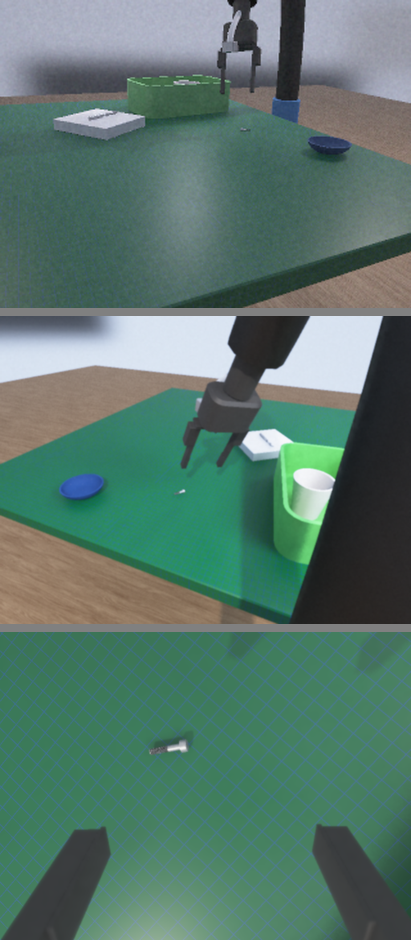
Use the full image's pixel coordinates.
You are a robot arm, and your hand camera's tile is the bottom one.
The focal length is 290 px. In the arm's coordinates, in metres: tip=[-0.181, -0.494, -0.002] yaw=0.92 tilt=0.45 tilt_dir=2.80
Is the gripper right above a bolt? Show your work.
Bolt: pixel (171, 747)
Going straight down, the gripper lands at: (231, 801)
Error right in the image ≈ -0.036 m
Error up in the image ≈ 0.033 m
Image right, in the arm's axes = (cos(yaw), sin(yaw)) = (cos(0.92), sin(0.92)) = (0.606, 0.796)
Image up, in the arm's axes = (-sin(yaw), cos(yaw)) = (-0.796, 0.606)
Move = error right × image right + error up × image up = -0.036 × (0.606, 0.796) + 0.033 × (-0.796, 0.606) = (-0.048, -0.009) m
New position = tip + move = (-0.181, -0.494) + (-0.048, -0.009) = (-0.229, -0.503) m
Length of the move = √((-0.048)² + (-0.009)²) = 0.049 m
Lined up (within 0.02 m)? 0.049 ≥ 0.02, so no
